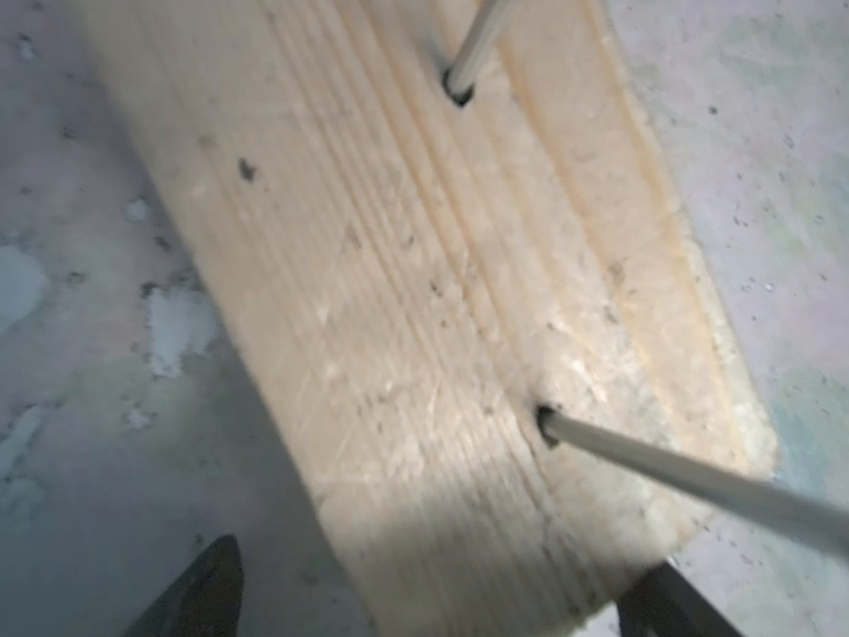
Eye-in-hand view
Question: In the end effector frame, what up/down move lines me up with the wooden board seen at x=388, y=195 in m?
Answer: Up 0.065 metres

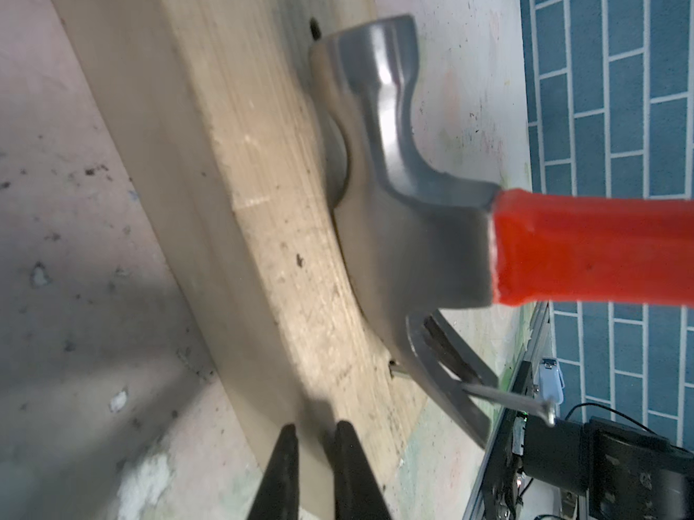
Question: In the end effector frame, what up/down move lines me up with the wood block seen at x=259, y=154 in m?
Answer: Up 0.068 metres

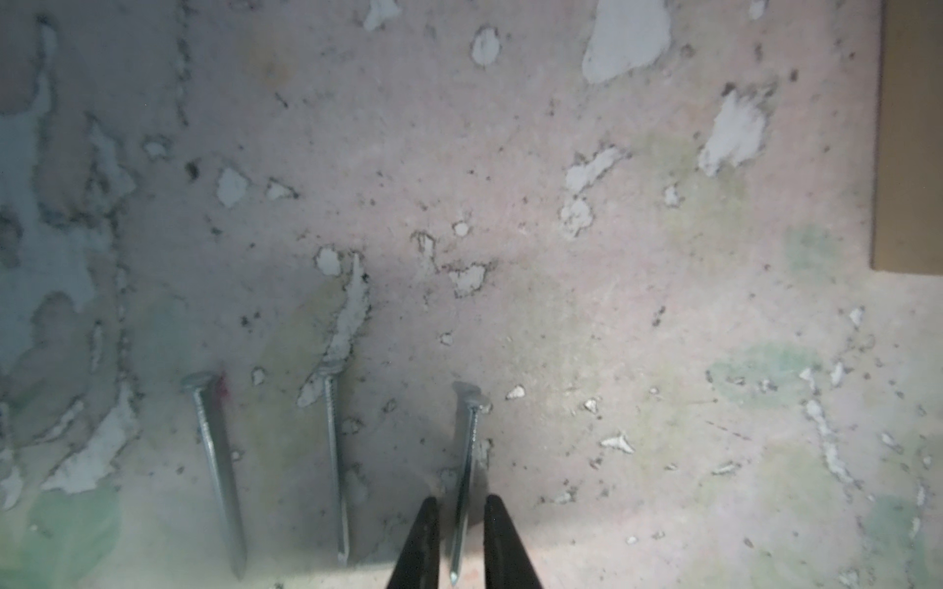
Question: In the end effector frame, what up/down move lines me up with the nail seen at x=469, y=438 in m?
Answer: Up 0.018 metres

